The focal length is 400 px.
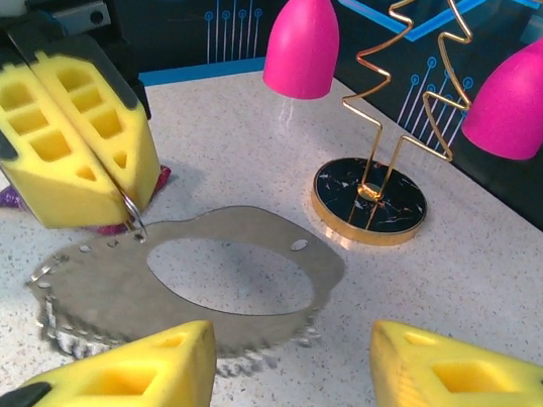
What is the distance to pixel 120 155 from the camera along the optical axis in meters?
0.14

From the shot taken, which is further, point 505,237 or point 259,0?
point 259,0

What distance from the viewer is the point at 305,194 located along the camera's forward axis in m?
0.54

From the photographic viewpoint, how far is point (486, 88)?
0.39m

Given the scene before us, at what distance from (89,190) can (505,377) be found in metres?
0.12

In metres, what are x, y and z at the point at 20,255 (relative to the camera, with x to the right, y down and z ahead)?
(-0.258, 0.053, 0.415)

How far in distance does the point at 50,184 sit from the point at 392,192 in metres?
0.47

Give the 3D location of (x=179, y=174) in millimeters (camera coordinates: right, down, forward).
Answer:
(-124, -40, 538)

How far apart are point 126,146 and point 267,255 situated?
326 millimetres

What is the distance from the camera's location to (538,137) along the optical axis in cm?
38.2

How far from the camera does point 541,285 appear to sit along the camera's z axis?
466 millimetres

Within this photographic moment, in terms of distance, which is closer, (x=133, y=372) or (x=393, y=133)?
(x=133, y=372)

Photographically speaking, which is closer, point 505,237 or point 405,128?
point 505,237

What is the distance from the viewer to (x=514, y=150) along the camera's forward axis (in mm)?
392

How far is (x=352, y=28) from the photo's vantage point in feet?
2.50

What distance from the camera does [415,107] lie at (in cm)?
68.1

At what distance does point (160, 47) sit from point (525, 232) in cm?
69.2

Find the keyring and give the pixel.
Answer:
[141, 228]
